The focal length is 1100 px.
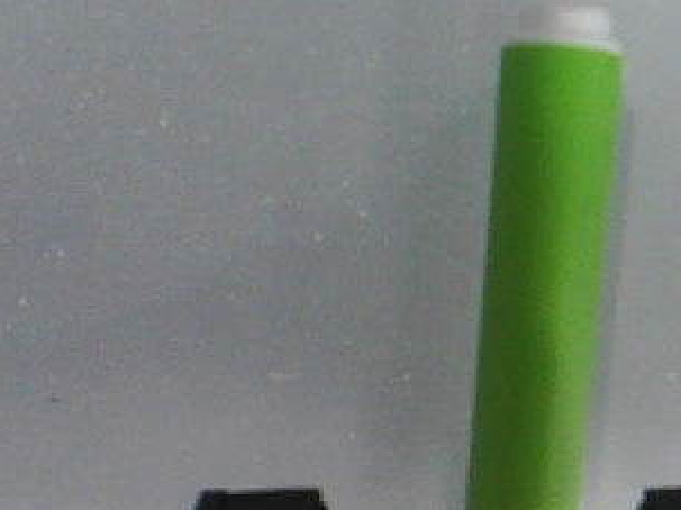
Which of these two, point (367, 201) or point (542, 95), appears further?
point (367, 201)

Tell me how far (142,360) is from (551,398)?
5.7 cm

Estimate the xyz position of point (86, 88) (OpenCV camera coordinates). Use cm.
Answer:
(-3.4, -2.2, 15.4)

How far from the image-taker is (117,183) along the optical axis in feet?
0.508

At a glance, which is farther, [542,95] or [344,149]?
[344,149]

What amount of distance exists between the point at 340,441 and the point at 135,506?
30mm

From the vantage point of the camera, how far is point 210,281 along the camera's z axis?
0.155 m

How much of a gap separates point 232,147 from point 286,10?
0.020 m

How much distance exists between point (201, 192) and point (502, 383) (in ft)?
0.161

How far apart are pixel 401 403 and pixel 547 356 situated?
0.026 meters

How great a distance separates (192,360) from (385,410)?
0.028 metres

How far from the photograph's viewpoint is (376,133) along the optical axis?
151 mm

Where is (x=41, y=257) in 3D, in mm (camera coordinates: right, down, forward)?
(-40, 0, 157)

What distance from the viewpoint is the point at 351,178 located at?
152 mm

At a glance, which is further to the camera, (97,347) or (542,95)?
(97,347)

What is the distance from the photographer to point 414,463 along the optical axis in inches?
6.05

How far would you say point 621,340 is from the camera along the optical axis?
5.89 inches

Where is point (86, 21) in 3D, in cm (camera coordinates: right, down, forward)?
(-3.4, -3.1, 15.4)

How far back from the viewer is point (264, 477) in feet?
0.512

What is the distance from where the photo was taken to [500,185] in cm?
13.7

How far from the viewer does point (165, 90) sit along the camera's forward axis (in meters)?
0.153
